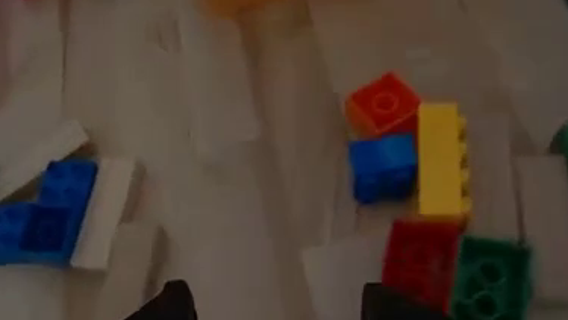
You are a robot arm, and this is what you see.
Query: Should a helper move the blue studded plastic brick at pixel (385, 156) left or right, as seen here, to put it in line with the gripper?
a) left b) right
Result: a)
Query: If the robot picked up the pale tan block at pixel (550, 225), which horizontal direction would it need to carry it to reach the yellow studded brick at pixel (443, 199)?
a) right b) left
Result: b)
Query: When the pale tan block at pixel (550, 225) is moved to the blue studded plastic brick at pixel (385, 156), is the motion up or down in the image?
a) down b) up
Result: b)
